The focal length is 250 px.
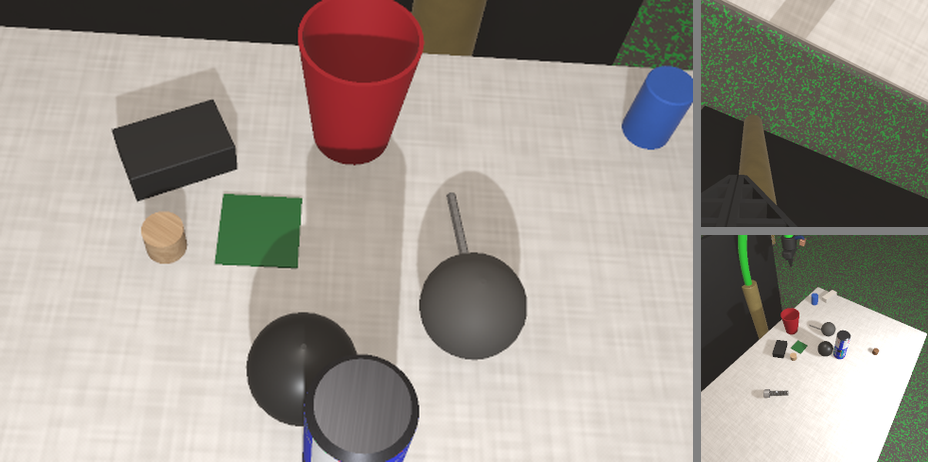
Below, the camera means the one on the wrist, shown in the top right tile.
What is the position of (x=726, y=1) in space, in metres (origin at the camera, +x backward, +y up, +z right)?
(-0.229, 0.109, -0.085)

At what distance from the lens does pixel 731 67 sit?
109.9cm

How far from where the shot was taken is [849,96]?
127.4 cm

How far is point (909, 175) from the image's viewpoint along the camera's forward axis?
1464mm

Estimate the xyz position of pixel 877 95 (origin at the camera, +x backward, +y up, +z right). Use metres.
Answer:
(-1.311, 0.090, 0.303)

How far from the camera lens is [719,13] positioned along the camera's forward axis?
3.400 feet

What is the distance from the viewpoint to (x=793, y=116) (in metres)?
1.226

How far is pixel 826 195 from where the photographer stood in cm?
81.9

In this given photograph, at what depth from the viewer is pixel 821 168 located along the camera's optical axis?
107.0 cm

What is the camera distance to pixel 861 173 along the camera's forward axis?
4.365 feet

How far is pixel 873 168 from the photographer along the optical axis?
1401 mm

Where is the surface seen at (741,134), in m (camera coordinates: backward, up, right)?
(-0.971, -0.086, -0.295)
